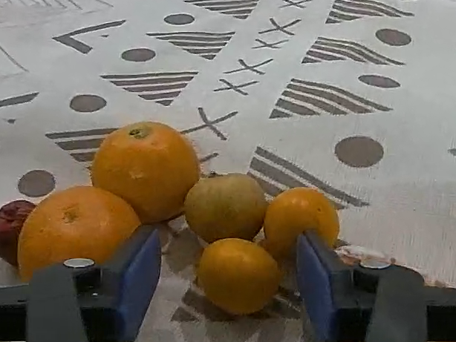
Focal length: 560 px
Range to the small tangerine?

6.5 inches or so.

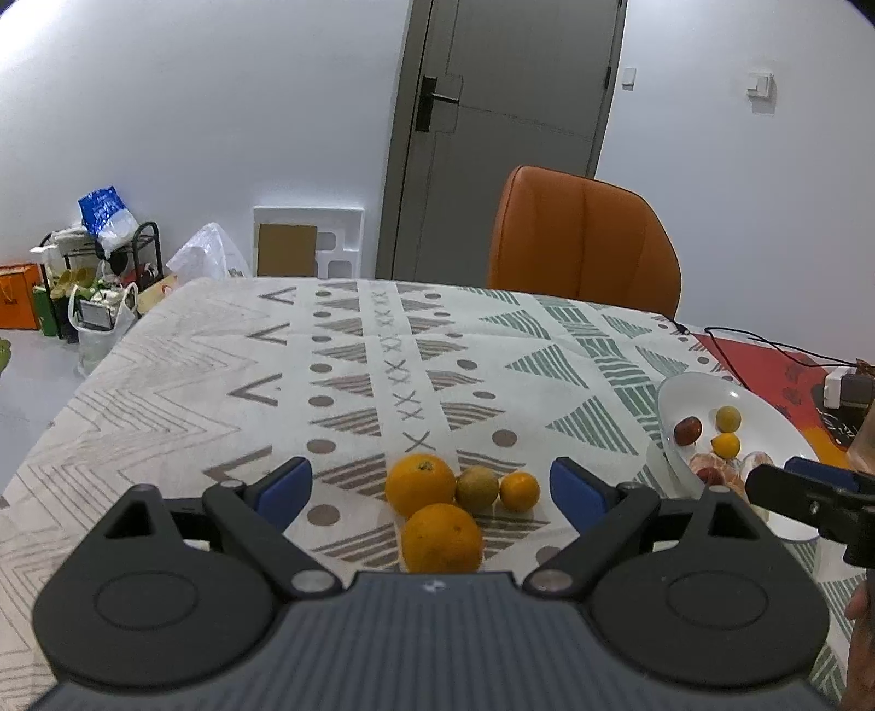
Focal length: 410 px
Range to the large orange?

7.2 inches or so.

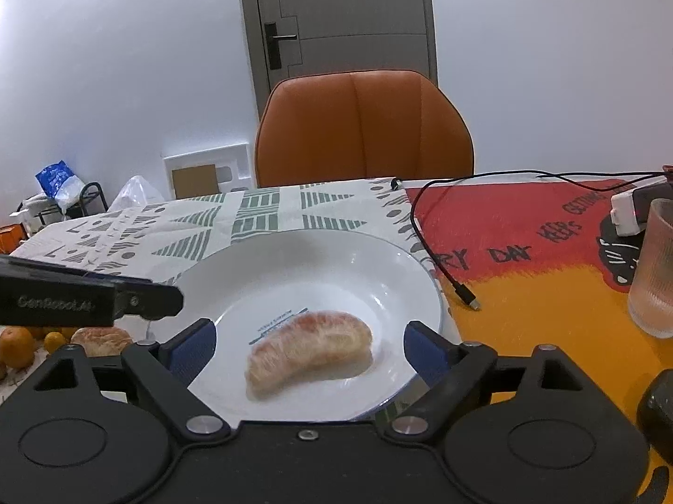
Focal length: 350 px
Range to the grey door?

54.7 inches or so.

